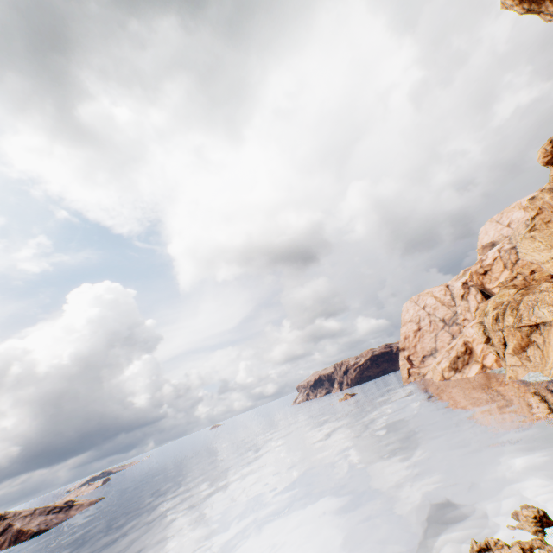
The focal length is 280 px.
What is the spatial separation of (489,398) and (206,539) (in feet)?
156

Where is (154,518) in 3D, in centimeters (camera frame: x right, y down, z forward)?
(-2357, 4673, 5331)

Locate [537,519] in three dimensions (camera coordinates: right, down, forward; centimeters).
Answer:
(1673, 1557, 1770)

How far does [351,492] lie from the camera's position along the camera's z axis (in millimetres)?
32281

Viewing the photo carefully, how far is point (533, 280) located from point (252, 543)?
230ft

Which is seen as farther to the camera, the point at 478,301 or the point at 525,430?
the point at 478,301

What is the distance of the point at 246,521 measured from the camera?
35812mm

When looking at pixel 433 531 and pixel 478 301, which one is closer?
pixel 433 531

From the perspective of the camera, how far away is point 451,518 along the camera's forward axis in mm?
21531

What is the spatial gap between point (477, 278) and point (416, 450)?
58.7m

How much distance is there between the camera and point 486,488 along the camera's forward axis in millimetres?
23516

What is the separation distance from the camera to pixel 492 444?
30438 mm

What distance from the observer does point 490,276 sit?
73.6 metres

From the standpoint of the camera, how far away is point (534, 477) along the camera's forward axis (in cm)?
2258

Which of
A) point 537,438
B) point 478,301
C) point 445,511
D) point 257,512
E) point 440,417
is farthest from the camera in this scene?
point 478,301

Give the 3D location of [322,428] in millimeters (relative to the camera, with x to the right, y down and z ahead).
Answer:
(12706, 41681, 76000)

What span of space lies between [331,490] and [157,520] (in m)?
37.9

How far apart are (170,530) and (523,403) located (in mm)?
55913

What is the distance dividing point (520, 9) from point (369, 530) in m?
37.6

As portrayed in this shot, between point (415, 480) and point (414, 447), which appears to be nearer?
point (415, 480)

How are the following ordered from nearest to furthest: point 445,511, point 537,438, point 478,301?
1. point 445,511
2. point 537,438
3. point 478,301

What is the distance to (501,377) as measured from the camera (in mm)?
56188

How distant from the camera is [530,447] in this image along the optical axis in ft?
89.0
